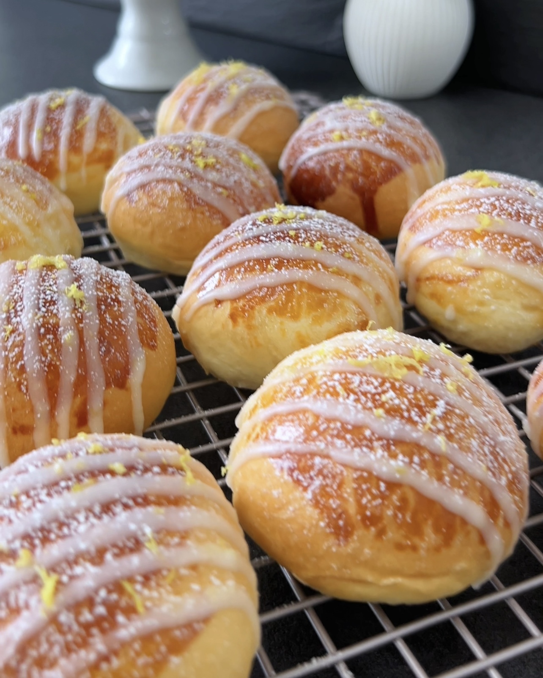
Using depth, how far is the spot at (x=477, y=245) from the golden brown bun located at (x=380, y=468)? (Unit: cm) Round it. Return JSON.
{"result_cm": 12}

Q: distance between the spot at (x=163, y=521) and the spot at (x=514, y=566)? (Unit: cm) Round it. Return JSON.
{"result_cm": 11}

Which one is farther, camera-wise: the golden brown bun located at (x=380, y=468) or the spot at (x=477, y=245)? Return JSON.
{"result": "spot at (x=477, y=245)"}

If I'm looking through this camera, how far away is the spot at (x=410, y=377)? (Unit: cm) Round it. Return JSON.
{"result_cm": 32}

